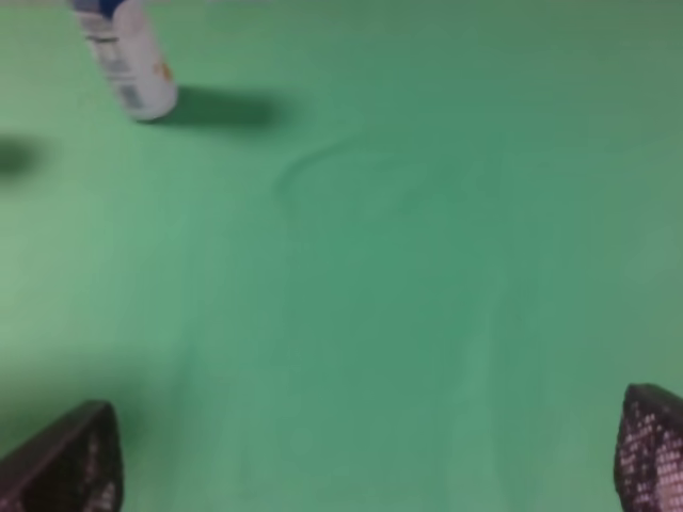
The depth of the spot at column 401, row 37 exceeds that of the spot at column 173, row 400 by 8in.
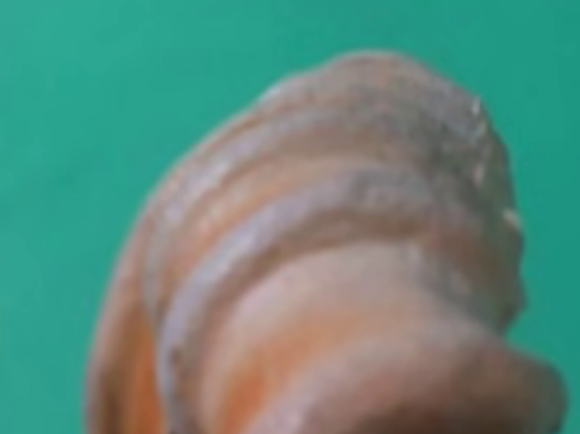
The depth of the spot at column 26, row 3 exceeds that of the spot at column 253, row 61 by 3in.
